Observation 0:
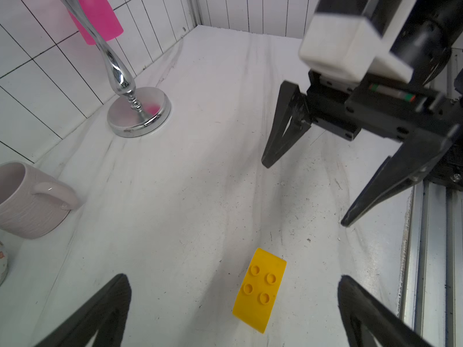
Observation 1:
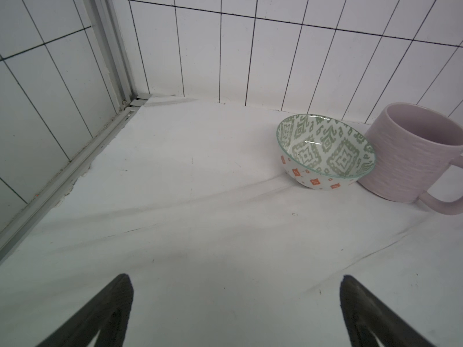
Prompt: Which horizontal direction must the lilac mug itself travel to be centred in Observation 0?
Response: Right

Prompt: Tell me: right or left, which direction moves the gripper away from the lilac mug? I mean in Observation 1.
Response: Left

